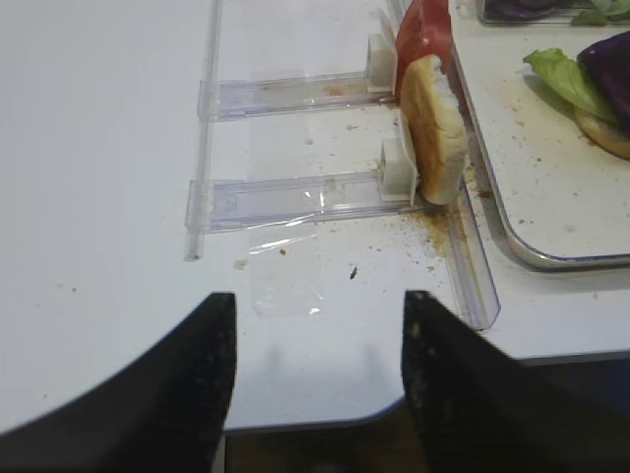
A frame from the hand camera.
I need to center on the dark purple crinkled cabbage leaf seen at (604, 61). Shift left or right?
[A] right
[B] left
[A] right

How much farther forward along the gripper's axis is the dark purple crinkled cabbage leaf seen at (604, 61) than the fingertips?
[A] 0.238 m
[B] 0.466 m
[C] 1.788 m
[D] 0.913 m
[A] 0.238 m

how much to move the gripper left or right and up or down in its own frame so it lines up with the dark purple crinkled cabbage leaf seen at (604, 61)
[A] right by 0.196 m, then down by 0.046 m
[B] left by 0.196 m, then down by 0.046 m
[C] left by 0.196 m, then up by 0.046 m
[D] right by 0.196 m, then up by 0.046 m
[D] right by 0.196 m, then up by 0.046 m

